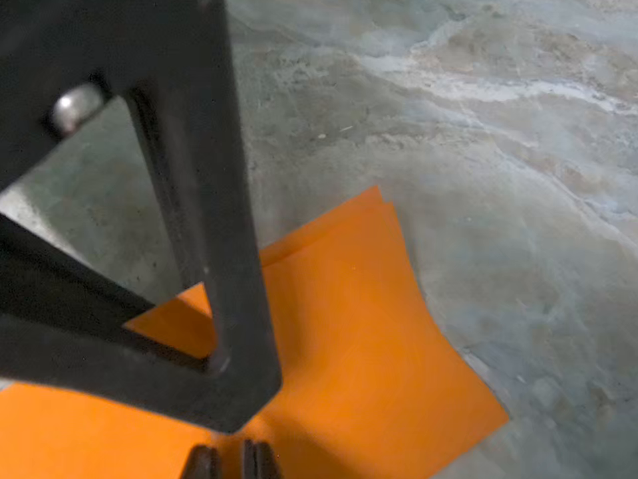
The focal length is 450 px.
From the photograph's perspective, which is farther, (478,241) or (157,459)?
(478,241)

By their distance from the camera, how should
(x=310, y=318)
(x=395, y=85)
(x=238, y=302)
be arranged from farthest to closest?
(x=395, y=85)
(x=310, y=318)
(x=238, y=302)

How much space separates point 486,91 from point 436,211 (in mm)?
53

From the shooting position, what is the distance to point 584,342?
0.422 ft

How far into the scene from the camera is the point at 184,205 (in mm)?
64

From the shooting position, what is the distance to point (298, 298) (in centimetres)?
11.3

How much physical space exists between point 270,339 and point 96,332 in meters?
0.034

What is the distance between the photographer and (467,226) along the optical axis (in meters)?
0.139

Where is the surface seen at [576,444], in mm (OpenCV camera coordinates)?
(55, 42, 116)

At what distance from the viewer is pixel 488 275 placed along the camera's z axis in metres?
0.133

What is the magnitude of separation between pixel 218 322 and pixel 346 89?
105mm

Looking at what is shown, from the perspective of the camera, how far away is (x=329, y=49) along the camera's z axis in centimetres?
16.7

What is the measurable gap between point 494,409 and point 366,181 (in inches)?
2.50

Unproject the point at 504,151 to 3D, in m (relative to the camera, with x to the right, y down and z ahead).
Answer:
(0.055, -0.026, 0.156)

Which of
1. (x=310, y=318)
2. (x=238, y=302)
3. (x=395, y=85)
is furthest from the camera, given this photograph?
(x=395, y=85)

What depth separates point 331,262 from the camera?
11.9 cm

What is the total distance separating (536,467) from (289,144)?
98 millimetres

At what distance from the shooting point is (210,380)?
83mm

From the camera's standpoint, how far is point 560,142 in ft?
0.532

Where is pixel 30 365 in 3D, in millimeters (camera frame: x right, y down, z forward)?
(-41, 17, 58)

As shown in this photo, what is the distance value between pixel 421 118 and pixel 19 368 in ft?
0.446

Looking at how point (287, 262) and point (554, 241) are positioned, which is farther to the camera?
point (554, 241)

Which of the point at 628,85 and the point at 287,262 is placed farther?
the point at 628,85
